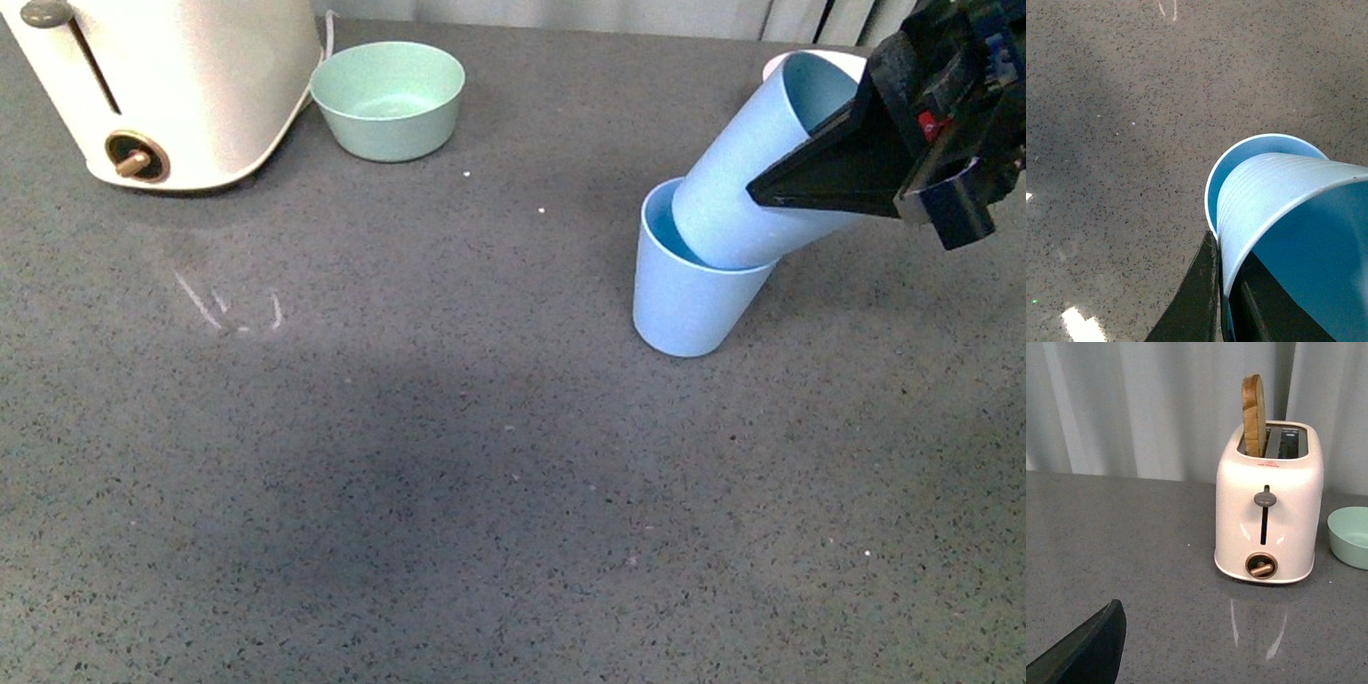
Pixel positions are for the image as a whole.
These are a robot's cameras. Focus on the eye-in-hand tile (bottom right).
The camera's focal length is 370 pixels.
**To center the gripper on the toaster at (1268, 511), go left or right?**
right

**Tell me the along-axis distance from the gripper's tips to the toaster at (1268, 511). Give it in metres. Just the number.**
0.29

